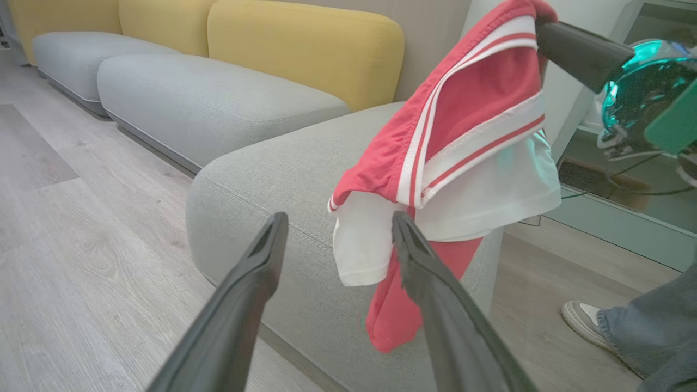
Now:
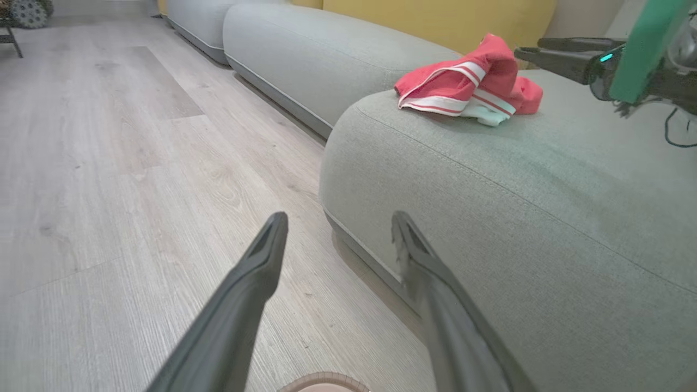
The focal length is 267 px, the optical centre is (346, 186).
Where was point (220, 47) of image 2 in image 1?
[96, 100]
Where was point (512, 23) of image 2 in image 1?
[369, 66]
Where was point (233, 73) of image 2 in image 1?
[115, 125]
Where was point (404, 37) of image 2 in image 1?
[281, 82]
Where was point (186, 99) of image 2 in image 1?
[57, 163]
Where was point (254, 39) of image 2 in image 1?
[129, 93]
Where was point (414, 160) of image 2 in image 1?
[245, 219]
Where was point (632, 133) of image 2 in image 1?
hidden
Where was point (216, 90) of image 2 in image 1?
[94, 147]
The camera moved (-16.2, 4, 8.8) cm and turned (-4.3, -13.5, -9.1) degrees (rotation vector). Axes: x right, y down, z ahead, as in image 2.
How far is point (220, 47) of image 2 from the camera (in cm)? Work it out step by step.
Match in image 1: (96, 100)
Lens distortion: too large to triangulate
Depth by eye ~ 148.4 cm
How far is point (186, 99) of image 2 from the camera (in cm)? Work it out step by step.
Match in image 1: (57, 163)
Lens distortion: too large to triangulate
Depth by eye ~ 117.5 cm
